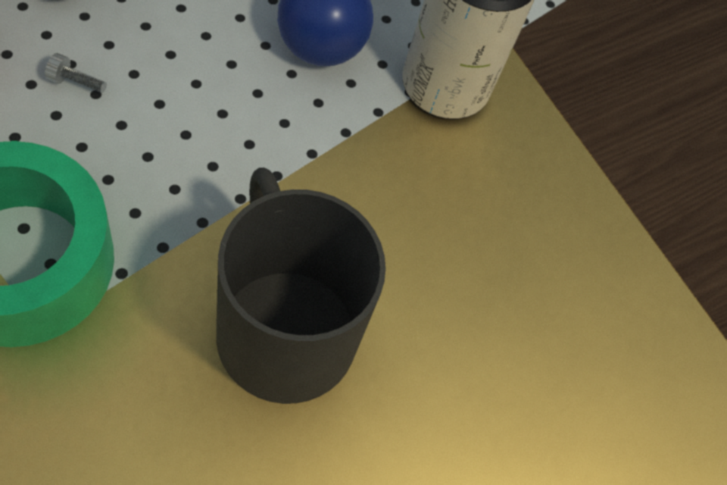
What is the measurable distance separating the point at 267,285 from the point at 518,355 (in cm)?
16.4

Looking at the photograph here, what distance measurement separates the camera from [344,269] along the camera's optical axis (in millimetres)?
541

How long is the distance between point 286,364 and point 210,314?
3.84 inches

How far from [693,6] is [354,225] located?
1.583m

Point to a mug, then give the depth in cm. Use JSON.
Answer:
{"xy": [295, 290], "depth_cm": 57.1}

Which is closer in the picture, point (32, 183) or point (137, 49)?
point (32, 183)

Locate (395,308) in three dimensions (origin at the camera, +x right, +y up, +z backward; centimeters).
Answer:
(2.0, -4.2, -58.1)

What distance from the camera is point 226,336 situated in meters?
0.500

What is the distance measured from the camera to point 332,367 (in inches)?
19.77

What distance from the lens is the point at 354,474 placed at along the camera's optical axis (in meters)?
0.529

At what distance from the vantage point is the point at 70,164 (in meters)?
0.538

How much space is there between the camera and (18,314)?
0.493 m

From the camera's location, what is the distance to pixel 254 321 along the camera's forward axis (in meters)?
0.451

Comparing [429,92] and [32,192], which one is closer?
[32,192]

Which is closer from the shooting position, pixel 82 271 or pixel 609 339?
pixel 82 271

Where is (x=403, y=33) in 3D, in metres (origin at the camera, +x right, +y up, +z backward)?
(0.030, 0.156, -0.683)

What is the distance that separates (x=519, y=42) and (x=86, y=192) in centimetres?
133.7

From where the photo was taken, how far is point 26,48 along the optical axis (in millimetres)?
627
